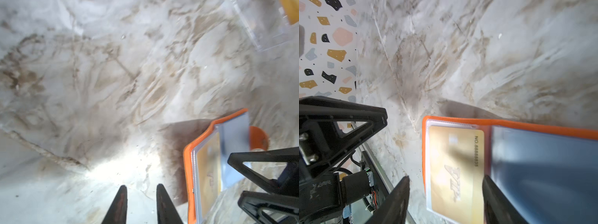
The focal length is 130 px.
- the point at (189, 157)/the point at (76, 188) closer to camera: The point at (76, 188)
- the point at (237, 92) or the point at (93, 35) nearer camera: The point at (93, 35)
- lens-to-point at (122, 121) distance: 129mm
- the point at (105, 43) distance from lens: 116mm
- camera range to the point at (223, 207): 217mm
